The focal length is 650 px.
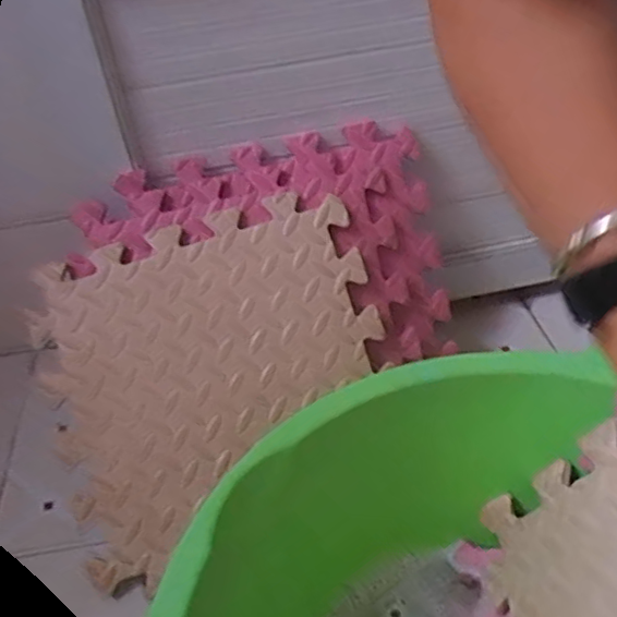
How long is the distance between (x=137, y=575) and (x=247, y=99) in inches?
16.87

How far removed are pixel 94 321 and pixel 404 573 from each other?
0.333m

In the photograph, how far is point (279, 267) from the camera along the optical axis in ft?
1.936

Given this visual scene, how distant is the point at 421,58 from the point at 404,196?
128 millimetres

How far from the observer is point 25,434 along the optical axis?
62.3 centimetres

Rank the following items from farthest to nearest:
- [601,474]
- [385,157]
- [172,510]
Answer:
[385,157] → [172,510] → [601,474]

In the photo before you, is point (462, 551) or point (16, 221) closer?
point (462, 551)

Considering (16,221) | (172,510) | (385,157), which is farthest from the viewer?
(16,221)

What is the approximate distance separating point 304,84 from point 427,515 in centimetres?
39.4

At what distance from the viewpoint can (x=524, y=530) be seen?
17.74 inches

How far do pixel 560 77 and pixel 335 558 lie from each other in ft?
1.123

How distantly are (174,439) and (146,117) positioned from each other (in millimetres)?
290

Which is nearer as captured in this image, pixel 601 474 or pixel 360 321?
pixel 601 474

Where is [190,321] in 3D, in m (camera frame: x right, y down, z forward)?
(-0.104, 0.011, 0.574)

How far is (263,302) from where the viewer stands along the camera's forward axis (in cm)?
58.5

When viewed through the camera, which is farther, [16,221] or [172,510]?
[16,221]

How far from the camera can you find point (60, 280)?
0.581m

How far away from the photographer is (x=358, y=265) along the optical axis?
23.67 inches

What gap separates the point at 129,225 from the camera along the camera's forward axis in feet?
1.940

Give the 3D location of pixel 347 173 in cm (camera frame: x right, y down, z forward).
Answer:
(3.7, -12.8, 61.9)

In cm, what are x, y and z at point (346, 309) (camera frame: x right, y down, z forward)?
(3.4, 0.0, 59.2)

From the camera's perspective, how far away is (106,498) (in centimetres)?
55.1

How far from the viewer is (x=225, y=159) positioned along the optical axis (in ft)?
2.041
